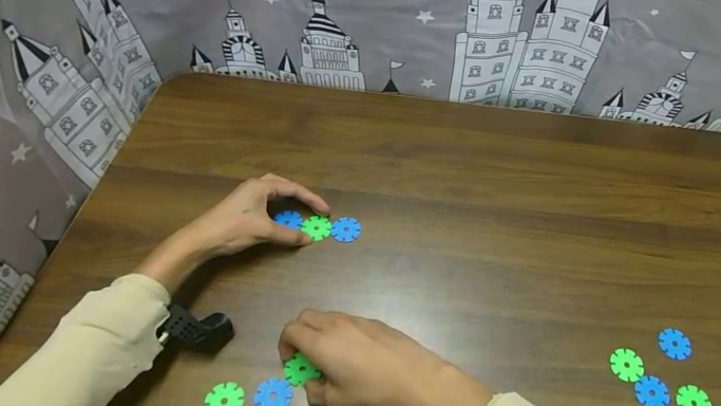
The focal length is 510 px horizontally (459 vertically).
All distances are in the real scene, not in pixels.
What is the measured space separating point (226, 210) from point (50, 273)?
18.7 cm

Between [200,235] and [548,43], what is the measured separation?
470mm

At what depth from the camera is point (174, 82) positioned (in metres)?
0.708

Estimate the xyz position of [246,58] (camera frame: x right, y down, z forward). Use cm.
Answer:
(-15.4, -21.7, 69.8)

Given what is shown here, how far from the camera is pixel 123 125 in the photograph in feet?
2.109

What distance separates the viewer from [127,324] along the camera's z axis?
17.14 inches

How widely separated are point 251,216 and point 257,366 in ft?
0.495

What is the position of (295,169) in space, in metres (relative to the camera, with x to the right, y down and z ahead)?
(-0.077, -0.046, 0.628)

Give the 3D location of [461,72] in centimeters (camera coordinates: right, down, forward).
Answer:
(12.9, -18.7, 63.4)

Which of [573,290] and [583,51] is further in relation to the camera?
[583,51]

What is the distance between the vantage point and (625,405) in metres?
0.479

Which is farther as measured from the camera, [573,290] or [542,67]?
[542,67]

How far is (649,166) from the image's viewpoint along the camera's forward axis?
621mm

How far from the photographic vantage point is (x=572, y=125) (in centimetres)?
66.6

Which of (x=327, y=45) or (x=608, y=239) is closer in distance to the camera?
(x=608, y=239)

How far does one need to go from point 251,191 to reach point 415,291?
0.656ft

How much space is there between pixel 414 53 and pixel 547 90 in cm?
20.8

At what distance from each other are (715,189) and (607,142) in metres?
0.148

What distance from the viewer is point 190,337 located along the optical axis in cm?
48.5

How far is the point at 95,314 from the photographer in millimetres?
432

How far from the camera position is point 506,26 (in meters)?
0.571
